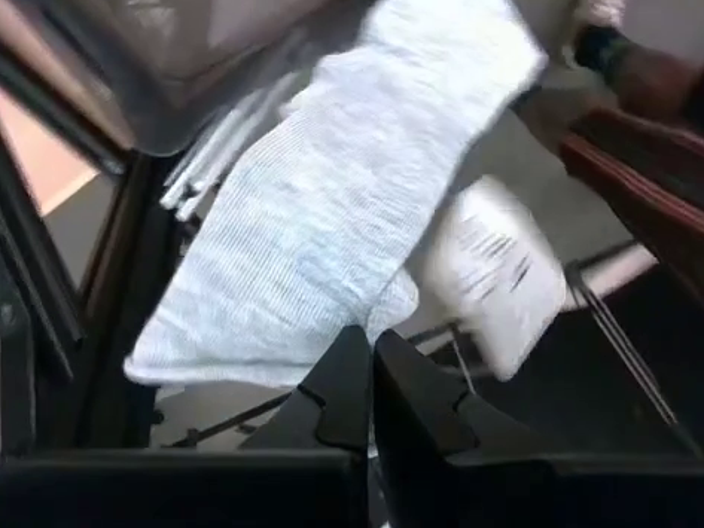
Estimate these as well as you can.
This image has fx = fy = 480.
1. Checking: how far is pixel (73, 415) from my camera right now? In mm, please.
Around 174 mm.
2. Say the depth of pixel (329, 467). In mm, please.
Around 34 mm.
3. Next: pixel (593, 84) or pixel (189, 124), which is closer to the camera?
Pixel (189, 124).
